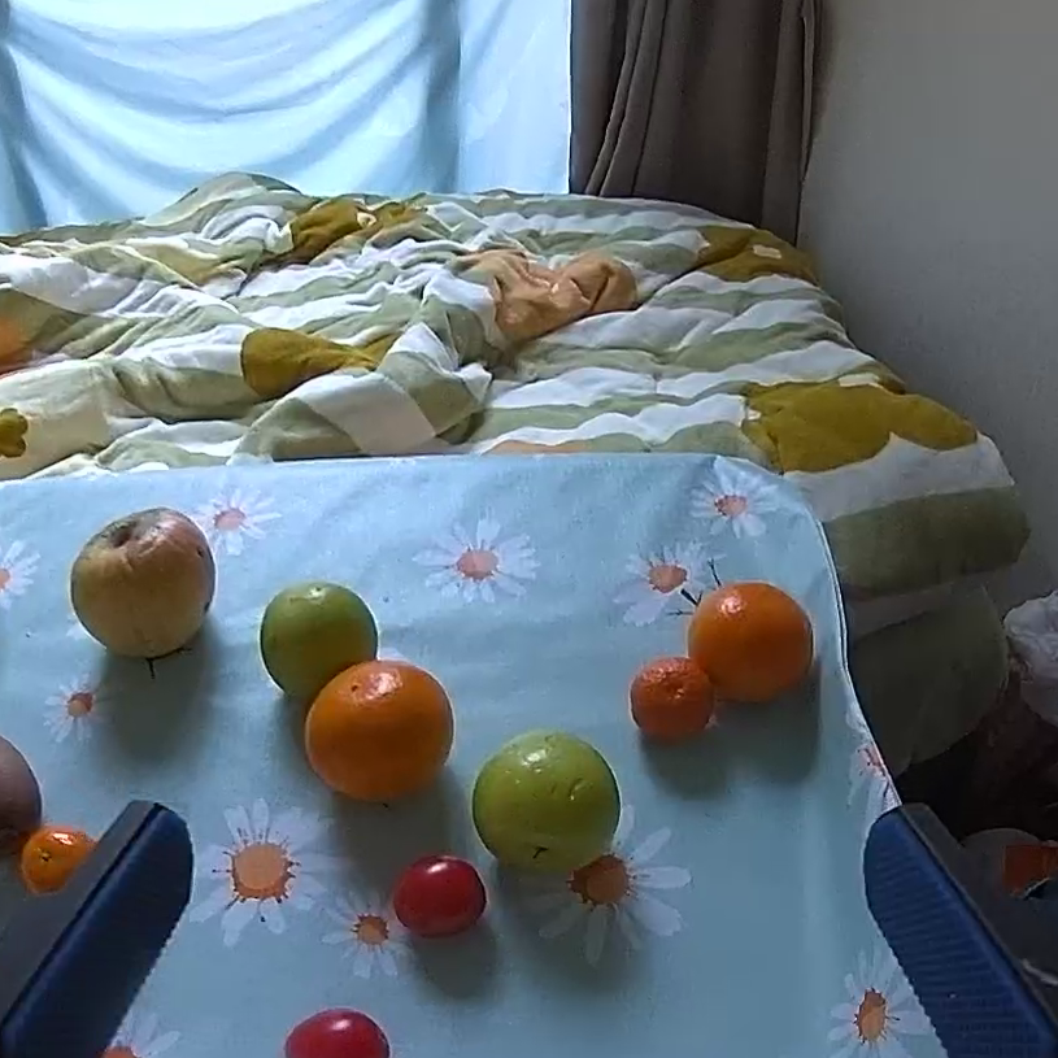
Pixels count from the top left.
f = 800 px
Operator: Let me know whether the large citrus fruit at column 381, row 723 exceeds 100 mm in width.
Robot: No.
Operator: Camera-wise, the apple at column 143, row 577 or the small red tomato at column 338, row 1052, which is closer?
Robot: the small red tomato
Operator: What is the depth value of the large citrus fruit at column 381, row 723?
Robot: It's 30 cm away.
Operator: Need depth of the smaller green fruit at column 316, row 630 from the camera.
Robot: I'd say 34 cm.
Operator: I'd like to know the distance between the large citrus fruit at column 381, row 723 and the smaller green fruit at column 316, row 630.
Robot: About 6 cm apart.
